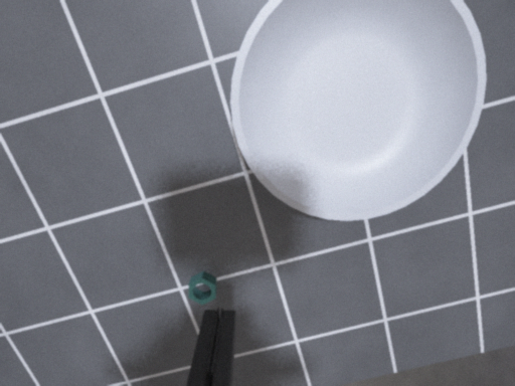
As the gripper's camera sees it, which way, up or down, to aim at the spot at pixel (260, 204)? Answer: up
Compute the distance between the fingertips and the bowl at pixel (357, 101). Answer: 0.100 m
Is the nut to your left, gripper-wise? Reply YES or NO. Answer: YES
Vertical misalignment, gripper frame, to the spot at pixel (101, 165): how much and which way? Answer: up: 0.049 m
